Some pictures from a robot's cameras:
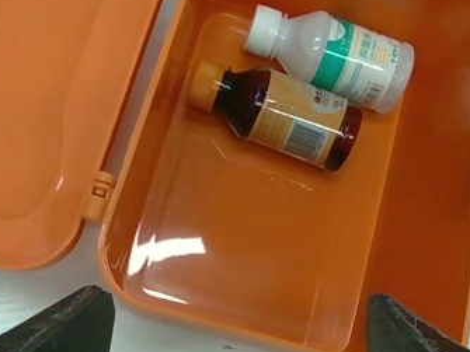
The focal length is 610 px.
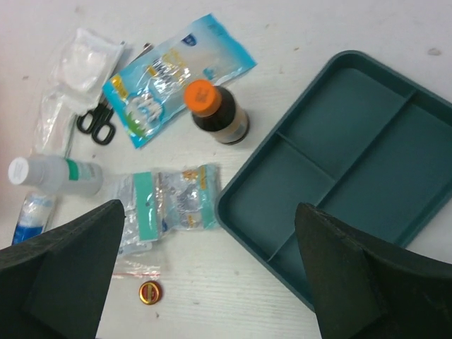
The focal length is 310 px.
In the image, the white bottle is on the left.
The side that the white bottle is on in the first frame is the right.
